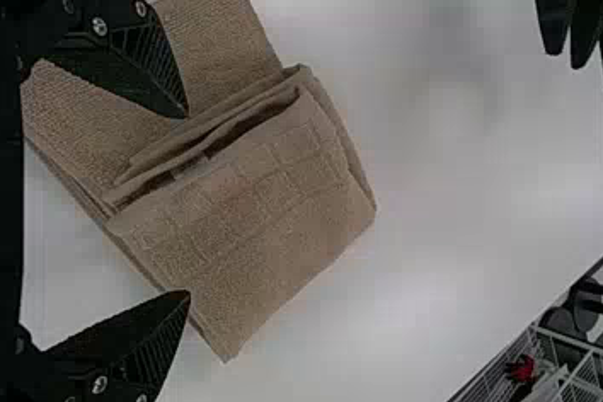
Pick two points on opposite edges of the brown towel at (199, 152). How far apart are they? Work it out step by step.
Actual size ~ 17.9 cm
Edge pixels: (109, 234), (293, 68)
Size in pixels = sqrt((293 - 109)**2 + (234 - 68)**2) = 248 px
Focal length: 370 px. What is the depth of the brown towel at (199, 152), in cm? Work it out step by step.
Distance = focal length * actual size / size in pixels = 370 * 17.9 / 248 = 26.7 cm
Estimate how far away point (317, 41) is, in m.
0.34
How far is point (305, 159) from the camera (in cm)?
29.3
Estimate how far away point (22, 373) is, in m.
0.11
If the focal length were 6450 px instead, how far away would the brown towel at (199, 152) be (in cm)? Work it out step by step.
Distance = focal length * actual size / size in pixels = 6450 * 17.9 / 248 = 465.5 cm
